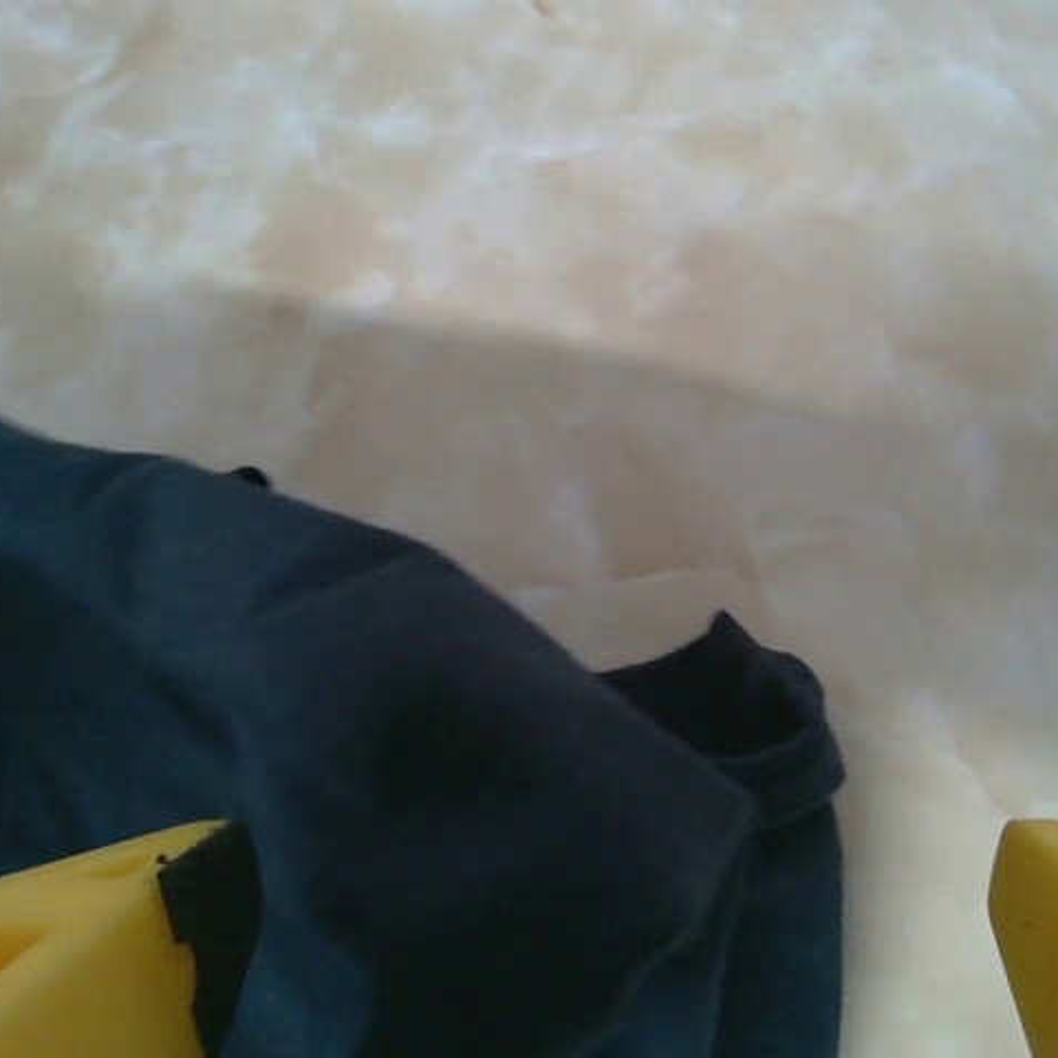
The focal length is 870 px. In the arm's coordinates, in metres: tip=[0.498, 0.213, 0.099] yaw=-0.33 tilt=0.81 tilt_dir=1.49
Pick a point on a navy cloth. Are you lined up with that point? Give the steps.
Navy cloth: at (642, 904)
Spot straight below the gripper: (676, 857)
Offset right in the picture: about -0.005 m
Offset up in the picture: about -0.006 m
Picture right, in the arm's axes = (cos(yaw), sin(yaw)) = (cos(-0.33), sin(-0.33)) = (0.946, -0.324)
Picture up, in the arm's axes = (-sin(yaw), cos(yaw)) = (0.324, 0.946)
Move = offset right * picture right + offset up * picture up = -0.005 * (0.946, -0.324) + (-0.006) * (0.324, 0.946) = (-0.007, -0.004) m
Goal = tip + move = (0.498, 0.213) + (-0.007, -0.004) = (0.491, 0.209) m
Distance to move = sqrt((-0.007)^2 + (-0.004)^2) = 0.008 m
Lined up (within 0.02 m)? 0.008 < 0.02, so yes
